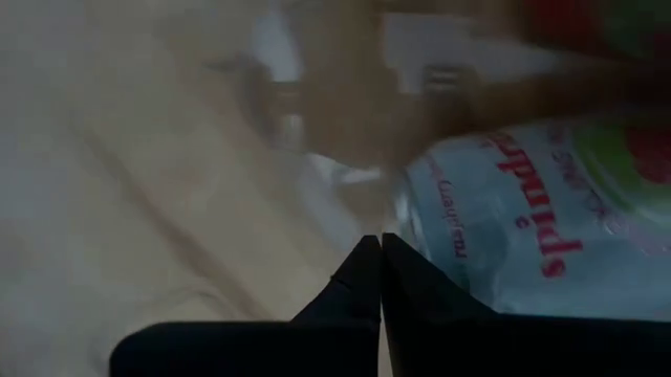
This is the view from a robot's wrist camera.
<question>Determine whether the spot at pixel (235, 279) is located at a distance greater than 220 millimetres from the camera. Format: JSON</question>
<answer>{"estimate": false}</answer>
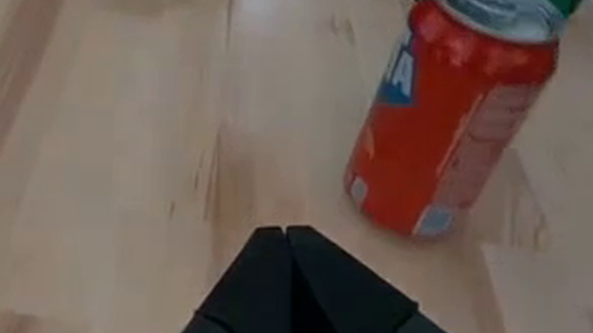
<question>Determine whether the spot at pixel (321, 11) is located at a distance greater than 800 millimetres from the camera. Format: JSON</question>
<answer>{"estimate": false}</answer>
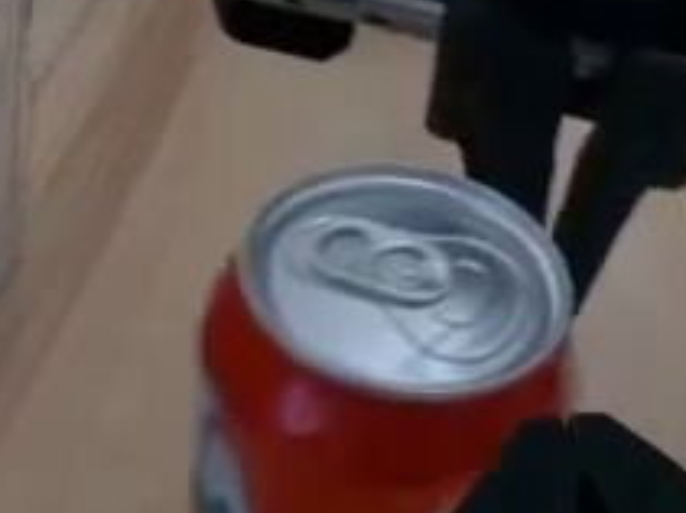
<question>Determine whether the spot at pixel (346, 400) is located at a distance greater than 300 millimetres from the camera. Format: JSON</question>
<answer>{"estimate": false}</answer>
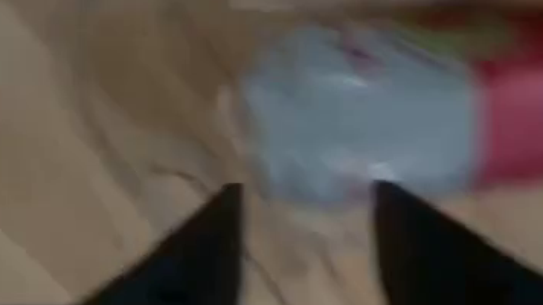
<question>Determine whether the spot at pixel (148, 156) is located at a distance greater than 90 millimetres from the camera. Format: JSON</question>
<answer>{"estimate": true}</answer>
